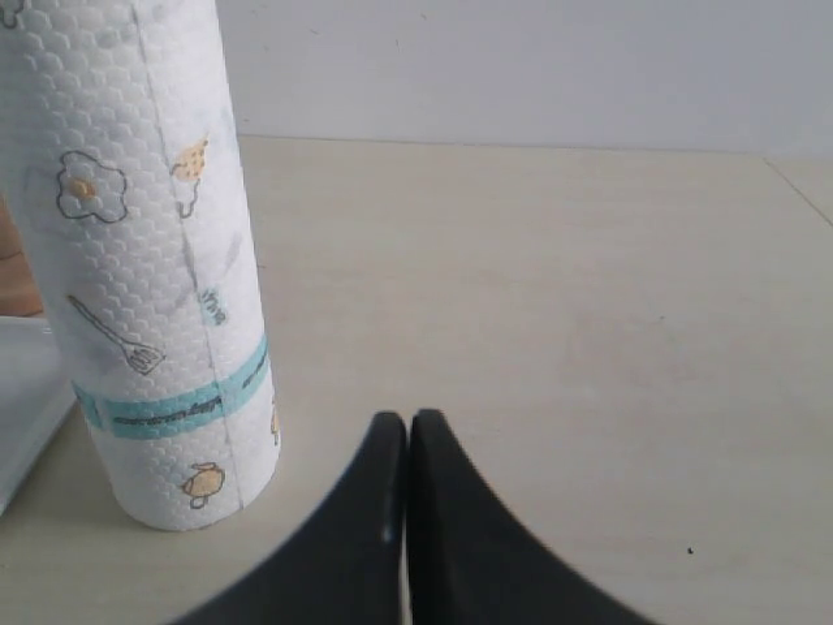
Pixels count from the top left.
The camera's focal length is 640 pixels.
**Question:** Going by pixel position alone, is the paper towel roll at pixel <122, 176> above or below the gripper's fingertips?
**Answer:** Above.

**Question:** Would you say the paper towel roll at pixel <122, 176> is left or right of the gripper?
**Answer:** Left.

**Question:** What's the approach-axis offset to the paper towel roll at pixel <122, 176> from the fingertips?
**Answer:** Approx. 4.0 in.

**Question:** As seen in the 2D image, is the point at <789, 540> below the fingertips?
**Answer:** Yes.

